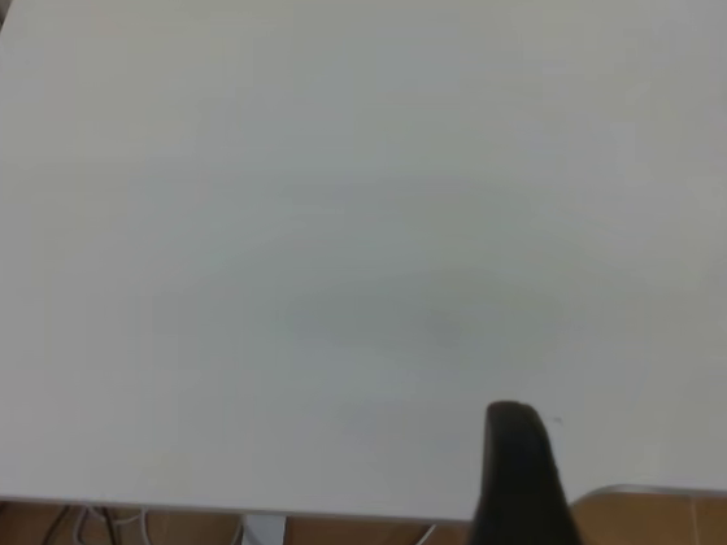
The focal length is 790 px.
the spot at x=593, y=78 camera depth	58.0 centimeters
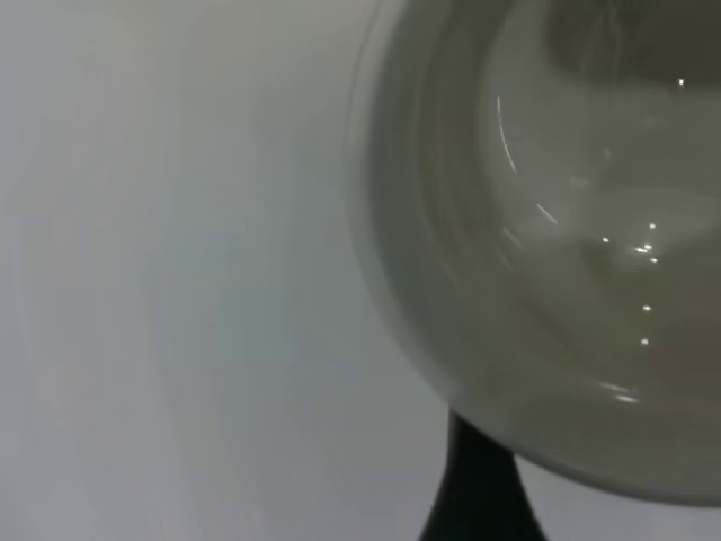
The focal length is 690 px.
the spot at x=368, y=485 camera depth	24.1 centimeters
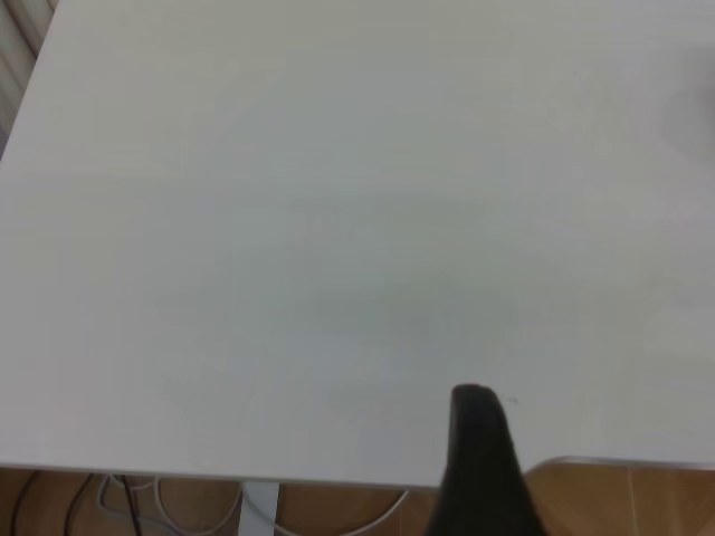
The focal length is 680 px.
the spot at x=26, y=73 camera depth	63.7 centimeters
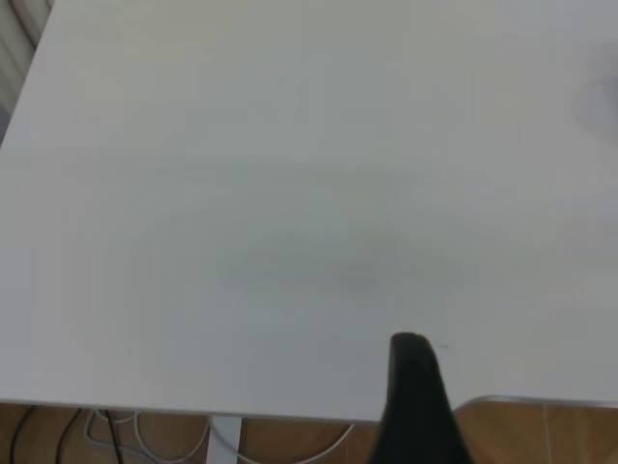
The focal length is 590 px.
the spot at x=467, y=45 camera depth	60.9 centimeters
